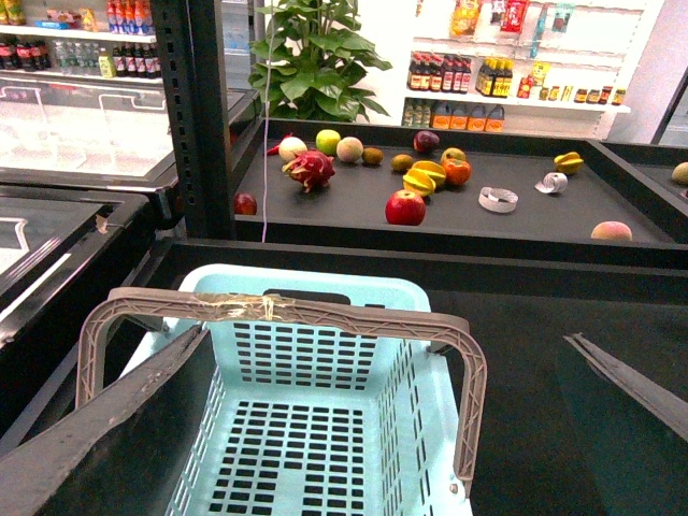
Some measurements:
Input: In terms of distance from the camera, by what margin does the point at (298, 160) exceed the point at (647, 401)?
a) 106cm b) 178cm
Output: a
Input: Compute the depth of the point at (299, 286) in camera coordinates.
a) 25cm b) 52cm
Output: b
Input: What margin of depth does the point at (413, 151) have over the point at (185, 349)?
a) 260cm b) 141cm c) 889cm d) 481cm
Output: b
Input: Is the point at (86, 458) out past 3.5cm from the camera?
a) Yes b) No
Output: a
